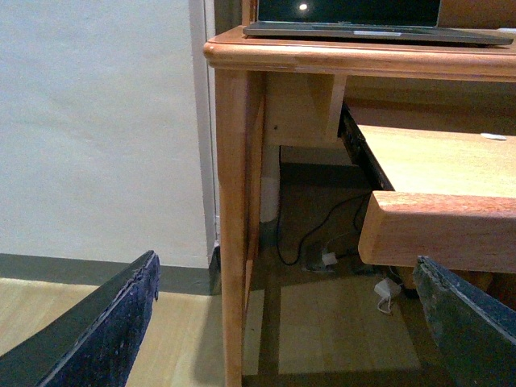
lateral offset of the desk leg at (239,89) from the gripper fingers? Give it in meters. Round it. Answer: 0.03 m to the left
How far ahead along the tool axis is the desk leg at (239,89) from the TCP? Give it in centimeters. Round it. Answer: roughly 30 cm
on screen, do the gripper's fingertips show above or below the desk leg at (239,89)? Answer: below
